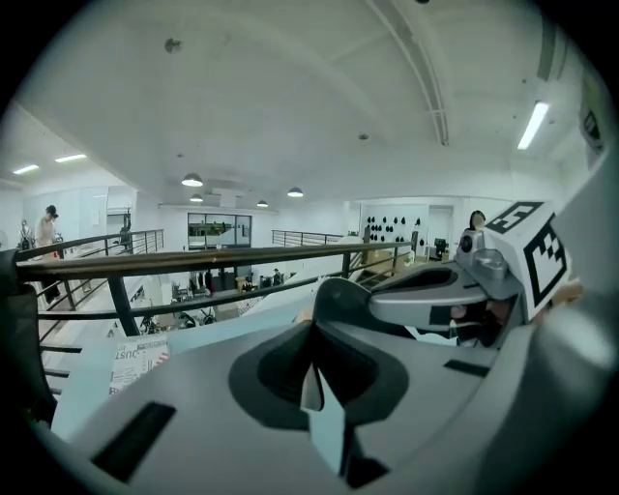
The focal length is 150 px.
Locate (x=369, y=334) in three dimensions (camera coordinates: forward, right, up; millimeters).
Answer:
(74, 35, -51)

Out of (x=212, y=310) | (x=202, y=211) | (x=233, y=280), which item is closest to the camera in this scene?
(x=212, y=310)

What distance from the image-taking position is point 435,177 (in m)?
2.461

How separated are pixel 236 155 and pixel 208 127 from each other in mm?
1293

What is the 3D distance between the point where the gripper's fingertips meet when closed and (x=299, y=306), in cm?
60.1

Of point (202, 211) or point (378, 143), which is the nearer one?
point (378, 143)

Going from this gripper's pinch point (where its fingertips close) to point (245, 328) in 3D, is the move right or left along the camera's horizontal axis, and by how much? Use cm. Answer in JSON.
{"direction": "left", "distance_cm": 24.7}

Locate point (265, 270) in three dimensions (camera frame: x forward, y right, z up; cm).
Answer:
(642.2, -202.2, -102.9)

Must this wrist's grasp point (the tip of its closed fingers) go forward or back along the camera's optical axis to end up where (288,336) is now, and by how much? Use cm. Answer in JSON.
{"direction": "back", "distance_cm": 2.8}

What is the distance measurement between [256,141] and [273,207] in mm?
3726

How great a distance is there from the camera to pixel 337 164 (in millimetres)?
4176

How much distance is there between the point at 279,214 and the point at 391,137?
211.76 inches

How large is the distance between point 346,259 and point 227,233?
21.451 ft

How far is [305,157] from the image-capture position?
3.937 m

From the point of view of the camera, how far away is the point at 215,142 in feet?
9.217

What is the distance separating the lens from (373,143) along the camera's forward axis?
308.3 centimetres

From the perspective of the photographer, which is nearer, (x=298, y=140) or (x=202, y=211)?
(x=298, y=140)

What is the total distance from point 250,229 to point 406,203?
21.605ft

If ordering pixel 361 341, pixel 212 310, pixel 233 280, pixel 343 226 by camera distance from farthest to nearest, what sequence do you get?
pixel 233 280 > pixel 343 226 > pixel 212 310 > pixel 361 341

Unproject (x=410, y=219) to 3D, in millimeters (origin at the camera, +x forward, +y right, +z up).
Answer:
(4425, 3463, 956)

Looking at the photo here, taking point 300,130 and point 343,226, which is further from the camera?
point 343,226

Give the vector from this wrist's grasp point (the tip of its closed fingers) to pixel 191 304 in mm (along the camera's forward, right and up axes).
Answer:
(408, -528, -196)

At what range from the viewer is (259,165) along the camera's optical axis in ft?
14.117

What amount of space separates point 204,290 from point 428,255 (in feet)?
29.187

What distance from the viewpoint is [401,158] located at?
2909 mm

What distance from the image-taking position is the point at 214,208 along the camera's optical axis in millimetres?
5810

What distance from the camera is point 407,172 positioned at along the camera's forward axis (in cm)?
288.8
